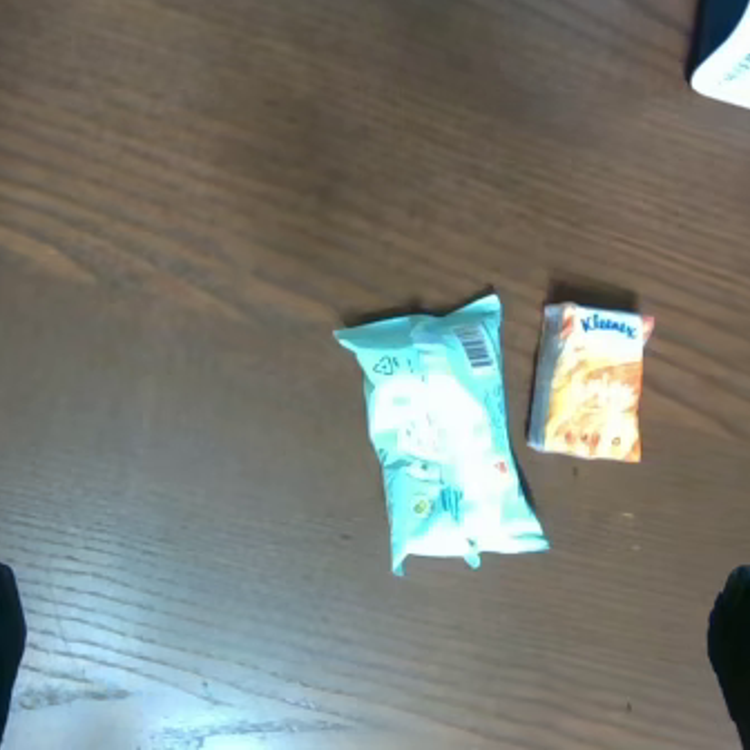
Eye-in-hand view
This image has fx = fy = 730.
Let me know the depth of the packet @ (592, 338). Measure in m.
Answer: Depth: 0.348 m.
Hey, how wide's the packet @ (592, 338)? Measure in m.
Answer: Somewhere near 0.050 m.
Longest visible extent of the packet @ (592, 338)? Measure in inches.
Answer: close to 2.8 in
